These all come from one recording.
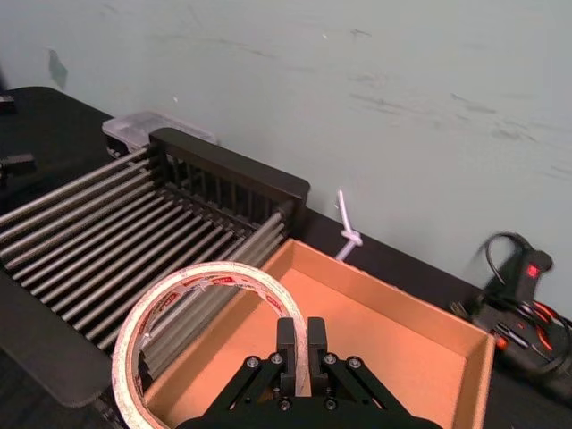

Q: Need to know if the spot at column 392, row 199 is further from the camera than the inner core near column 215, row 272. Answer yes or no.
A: yes
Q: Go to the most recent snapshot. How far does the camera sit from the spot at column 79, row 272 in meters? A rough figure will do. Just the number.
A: 0.36
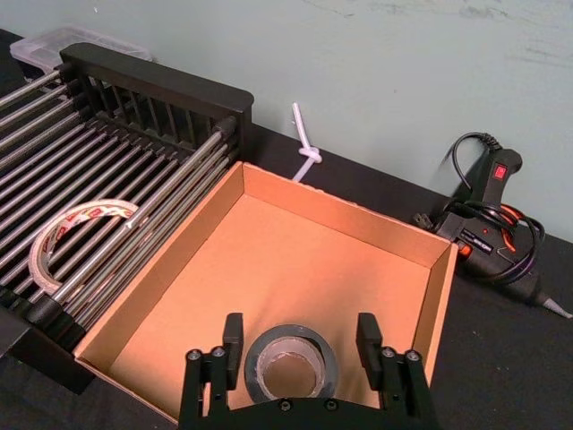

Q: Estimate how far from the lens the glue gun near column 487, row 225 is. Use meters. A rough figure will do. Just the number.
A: 0.28
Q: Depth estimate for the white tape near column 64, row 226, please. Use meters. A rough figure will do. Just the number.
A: 0.30
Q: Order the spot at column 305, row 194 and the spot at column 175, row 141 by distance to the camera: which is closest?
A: spot at column 305, row 194
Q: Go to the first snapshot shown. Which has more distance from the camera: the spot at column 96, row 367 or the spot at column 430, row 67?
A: spot at column 430, row 67
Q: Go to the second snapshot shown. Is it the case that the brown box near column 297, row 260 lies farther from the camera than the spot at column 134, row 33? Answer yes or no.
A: no
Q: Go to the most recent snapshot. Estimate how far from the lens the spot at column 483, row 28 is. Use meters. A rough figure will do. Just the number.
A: 0.26
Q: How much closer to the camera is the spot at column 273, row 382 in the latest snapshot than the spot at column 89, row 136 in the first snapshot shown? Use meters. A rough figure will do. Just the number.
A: 0.35
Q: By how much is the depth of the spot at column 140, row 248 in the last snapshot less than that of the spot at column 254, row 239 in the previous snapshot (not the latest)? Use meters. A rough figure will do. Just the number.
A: 0.06
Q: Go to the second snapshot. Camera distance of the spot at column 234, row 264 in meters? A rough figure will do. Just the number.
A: 0.30
